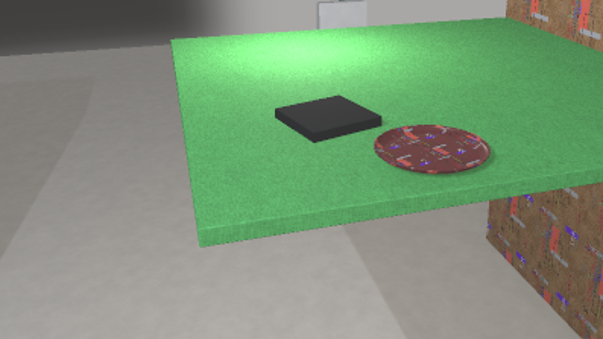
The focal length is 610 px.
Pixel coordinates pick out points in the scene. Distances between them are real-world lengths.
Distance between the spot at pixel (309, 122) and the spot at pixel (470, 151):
11.8 inches
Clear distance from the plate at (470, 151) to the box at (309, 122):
2.1 inches
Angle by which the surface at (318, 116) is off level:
0 deg
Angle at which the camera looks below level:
26 deg
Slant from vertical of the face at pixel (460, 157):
90 deg
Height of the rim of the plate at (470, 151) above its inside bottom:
0.5 inches
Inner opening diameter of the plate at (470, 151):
7.7 inches
